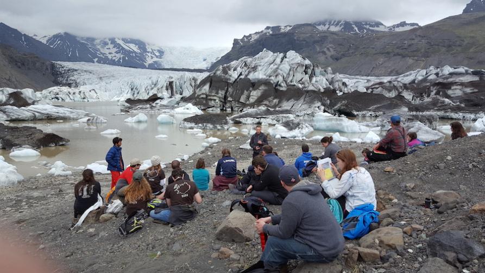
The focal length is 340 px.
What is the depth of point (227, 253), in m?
4.004
